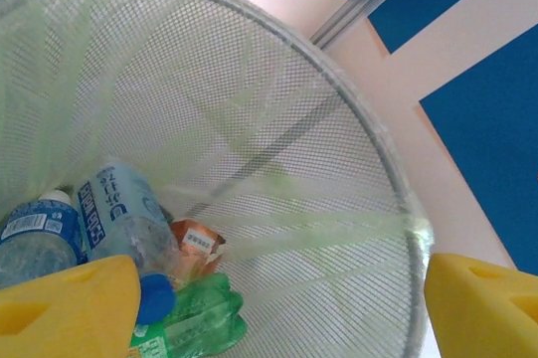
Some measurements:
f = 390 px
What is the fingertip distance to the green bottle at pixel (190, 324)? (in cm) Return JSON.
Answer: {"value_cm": 26.1}
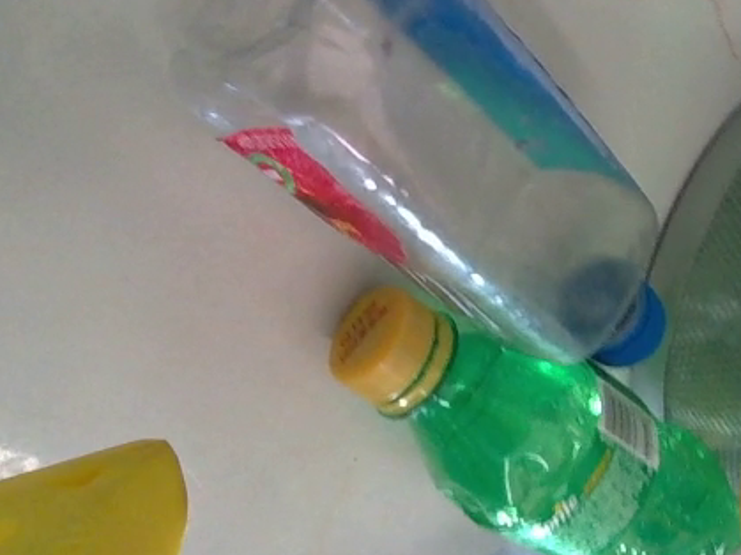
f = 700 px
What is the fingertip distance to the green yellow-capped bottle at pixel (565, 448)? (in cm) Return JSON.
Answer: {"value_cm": 10.5}
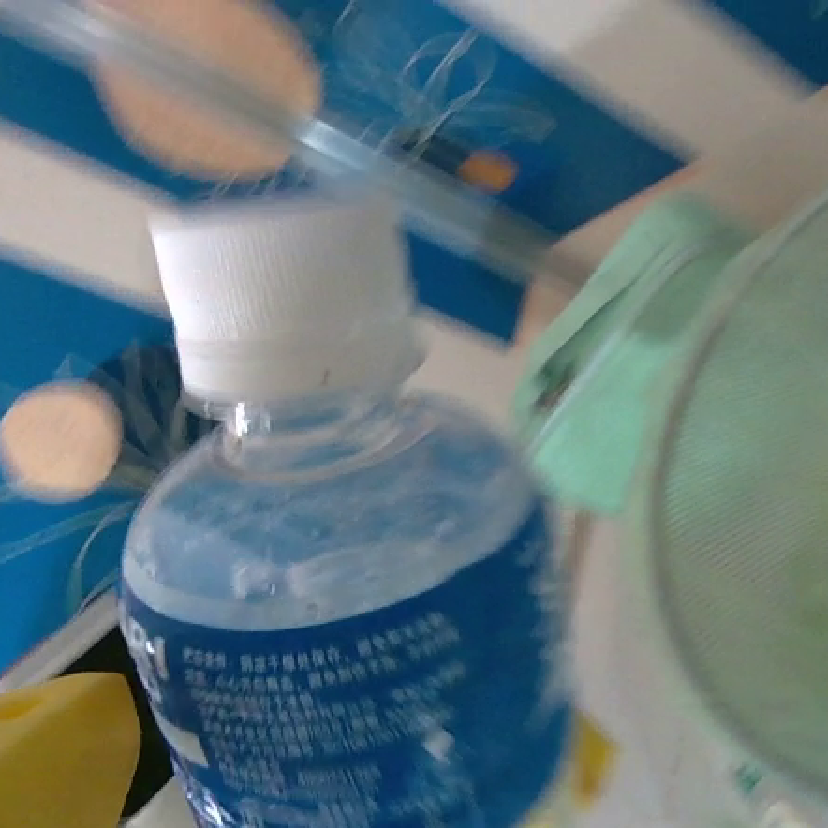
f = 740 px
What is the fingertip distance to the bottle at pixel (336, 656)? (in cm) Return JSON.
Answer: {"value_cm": 2.8}
